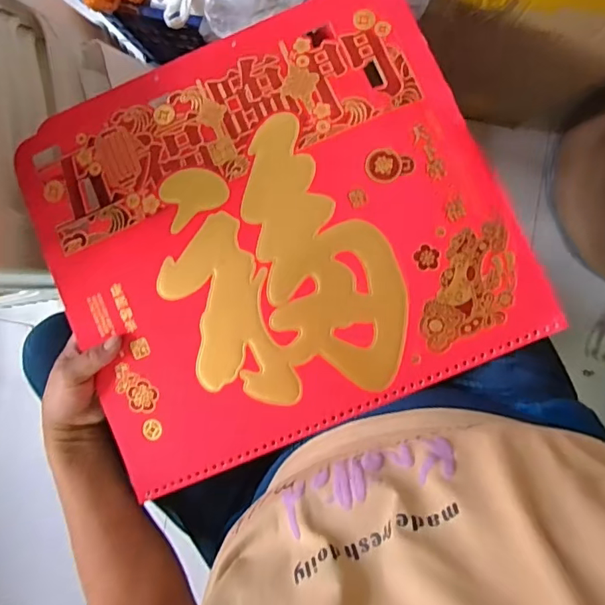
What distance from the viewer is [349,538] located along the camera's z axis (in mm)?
315

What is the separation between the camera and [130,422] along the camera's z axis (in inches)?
18.46

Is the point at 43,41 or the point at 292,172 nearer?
the point at 292,172

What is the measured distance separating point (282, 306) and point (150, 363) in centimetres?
13.6

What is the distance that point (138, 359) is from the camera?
1.524 feet

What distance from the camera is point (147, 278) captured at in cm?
45.7

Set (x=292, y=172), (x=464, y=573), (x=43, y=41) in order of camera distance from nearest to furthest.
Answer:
(x=464, y=573) → (x=292, y=172) → (x=43, y=41)

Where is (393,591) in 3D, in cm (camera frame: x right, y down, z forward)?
(4.6, 15.1, 28.5)

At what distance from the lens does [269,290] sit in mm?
454

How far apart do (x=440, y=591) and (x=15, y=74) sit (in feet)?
1.912

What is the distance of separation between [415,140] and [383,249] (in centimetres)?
10.4

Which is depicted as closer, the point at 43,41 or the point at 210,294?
the point at 210,294

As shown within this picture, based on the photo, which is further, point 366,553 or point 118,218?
point 118,218

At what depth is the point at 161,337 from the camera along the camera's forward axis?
0.462 m

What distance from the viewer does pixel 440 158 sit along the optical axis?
447 millimetres

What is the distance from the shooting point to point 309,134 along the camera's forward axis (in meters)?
0.447

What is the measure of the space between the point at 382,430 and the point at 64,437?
0.957 ft

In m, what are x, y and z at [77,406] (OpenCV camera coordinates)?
(-0.210, 0.095, 0.462)

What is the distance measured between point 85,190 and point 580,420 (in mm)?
505

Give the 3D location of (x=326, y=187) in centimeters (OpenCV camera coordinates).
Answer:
(2.1, -10.6, 44.5)

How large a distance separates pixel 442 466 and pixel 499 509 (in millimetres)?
43

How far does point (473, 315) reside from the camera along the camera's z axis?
1.504 feet

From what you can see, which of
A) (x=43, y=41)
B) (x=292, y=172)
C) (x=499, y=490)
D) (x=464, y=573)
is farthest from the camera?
(x=43, y=41)
